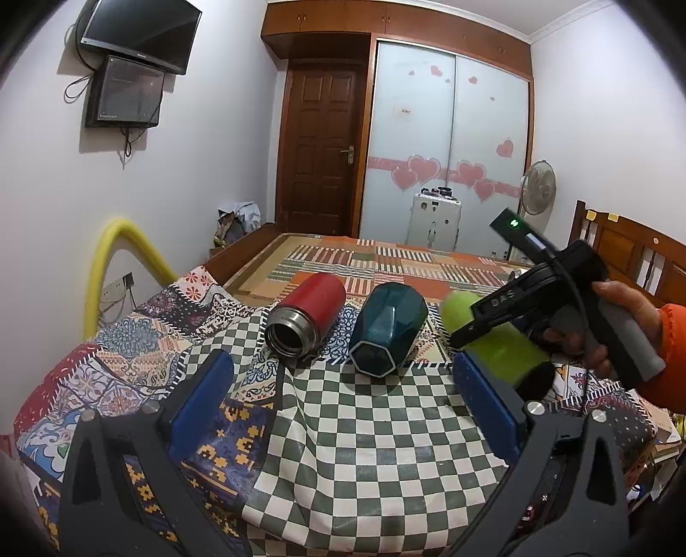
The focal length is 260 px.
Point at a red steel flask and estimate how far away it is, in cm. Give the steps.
Location: (306, 315)
Edges: (282, 300), (330, 328)
Span in pixels = sqrt((330 - 282)^2 + (328 - 300)^2) = 56 px
Real span ≈ 5.7 cm
Depth = focal length * real span / span in pixels = 260 * 5.7 / 56 = 26.5 cm
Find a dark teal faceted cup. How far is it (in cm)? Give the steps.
Location: (386, 330)
Edges: (357, 316), (414, 343)
Span in pixels = sqrt((414 - 357)^2 + (343 - 316)^2) = 63 px
Real span ≈ 6.0 cm
Depth = focal length * real span / span in pixels = 260 * 6.0 / 63 = 24.8 cm
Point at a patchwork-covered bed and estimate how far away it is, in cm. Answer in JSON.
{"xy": [407, 261], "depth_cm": 115.7}
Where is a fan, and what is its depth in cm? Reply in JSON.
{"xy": [537, 188], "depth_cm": 141.6}
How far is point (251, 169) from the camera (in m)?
2.19
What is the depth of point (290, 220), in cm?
284.6
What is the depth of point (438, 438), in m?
0.17
